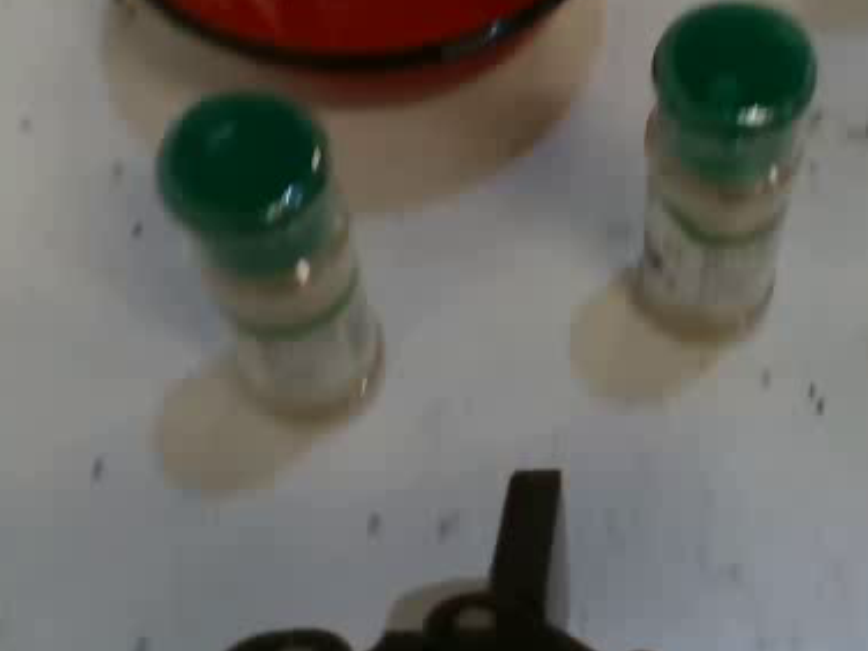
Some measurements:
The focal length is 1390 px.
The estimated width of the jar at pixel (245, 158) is 33 mm.
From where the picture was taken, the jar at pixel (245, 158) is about 302 mm away.
